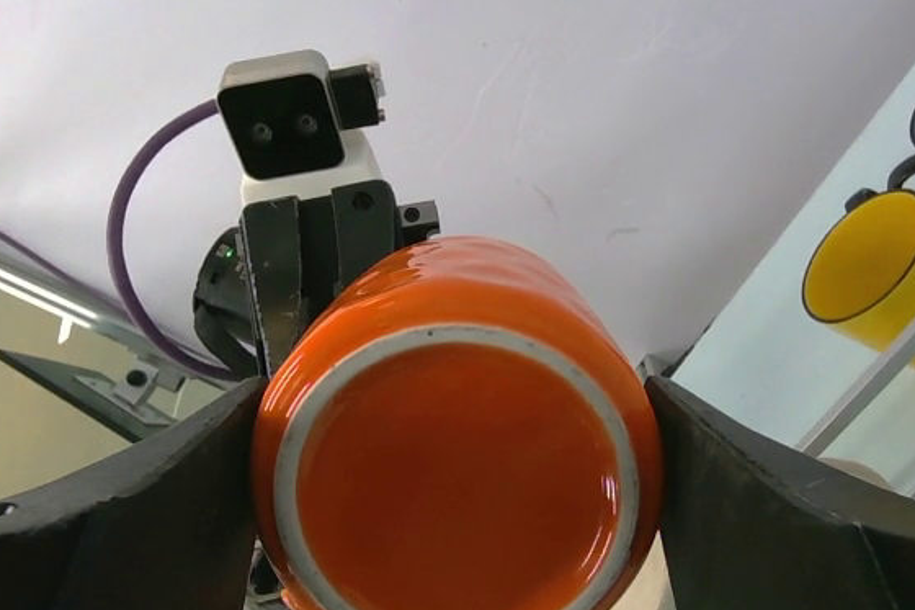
In a horizontally flipped copy of this photo, which side of the orange mug at pixel x=456, y=455 would the yellow mug at pixel x=896, y=247 be on: right or left?
Left
Would pushing the yellow mug at pixel x=896, y=247 toward the orange mug at pixel x=456, y=455 send it rightward in this image?
No
